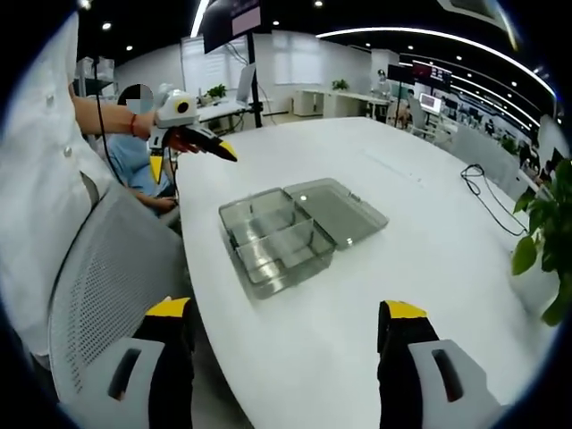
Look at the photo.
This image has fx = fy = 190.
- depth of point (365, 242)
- About 11.3 inches from the camera.
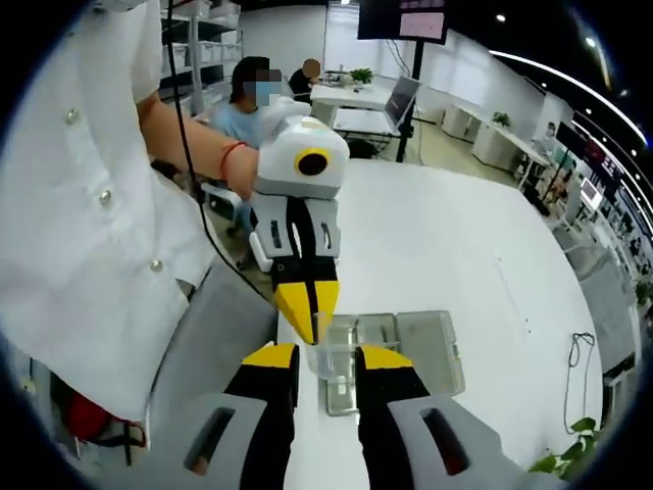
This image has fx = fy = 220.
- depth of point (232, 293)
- About 11.2 inches from the camera.
